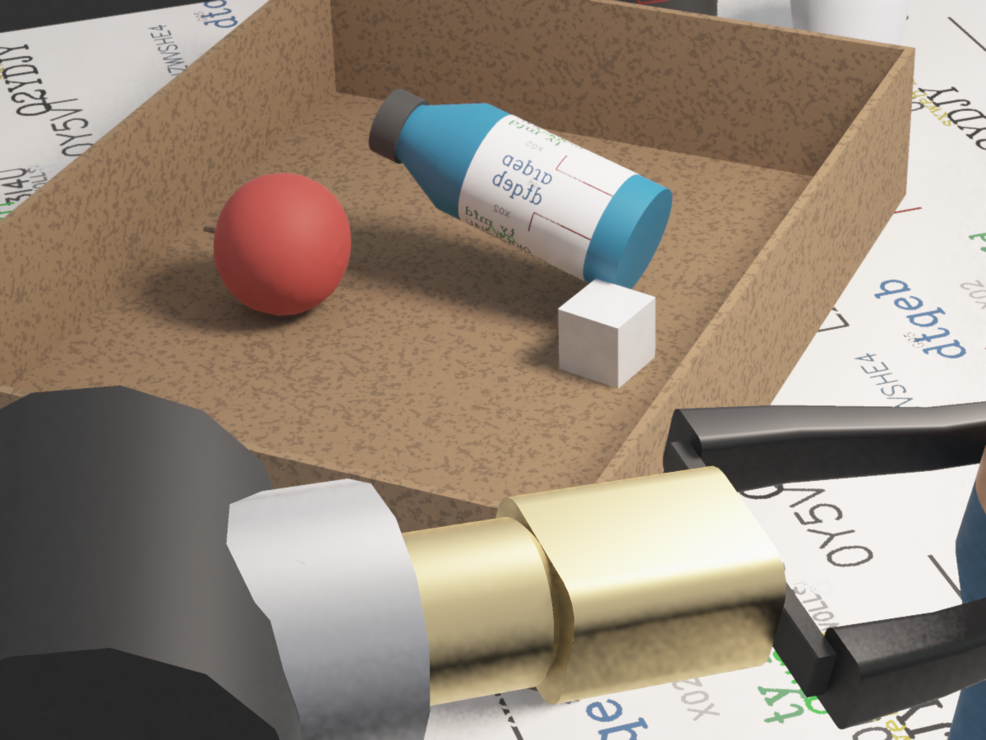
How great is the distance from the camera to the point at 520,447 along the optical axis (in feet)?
3.450

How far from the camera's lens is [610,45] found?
49.16 inches

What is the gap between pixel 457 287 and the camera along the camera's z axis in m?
1.160

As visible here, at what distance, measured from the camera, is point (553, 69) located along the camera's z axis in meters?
1.269

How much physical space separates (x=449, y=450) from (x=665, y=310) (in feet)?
0.459

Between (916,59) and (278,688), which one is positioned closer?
(278,688)

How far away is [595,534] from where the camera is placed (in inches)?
25.50

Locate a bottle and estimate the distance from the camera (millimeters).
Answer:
(527, 186), 1103 millimeters

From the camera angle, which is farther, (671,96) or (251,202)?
(671,96)

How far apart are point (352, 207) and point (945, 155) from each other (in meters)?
0.285

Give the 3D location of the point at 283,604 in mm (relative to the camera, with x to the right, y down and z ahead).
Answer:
(-47, 53, 593)

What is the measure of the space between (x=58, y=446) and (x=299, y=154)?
2.217 ft

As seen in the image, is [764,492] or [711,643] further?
[764,492]

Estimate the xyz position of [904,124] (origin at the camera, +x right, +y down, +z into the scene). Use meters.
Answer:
(0.187, -0.112, 1.197)

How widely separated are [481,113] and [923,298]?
209mm

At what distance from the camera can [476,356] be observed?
1.111 meters

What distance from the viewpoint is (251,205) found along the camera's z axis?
111.0cm

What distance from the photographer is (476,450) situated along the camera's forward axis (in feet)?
3.446
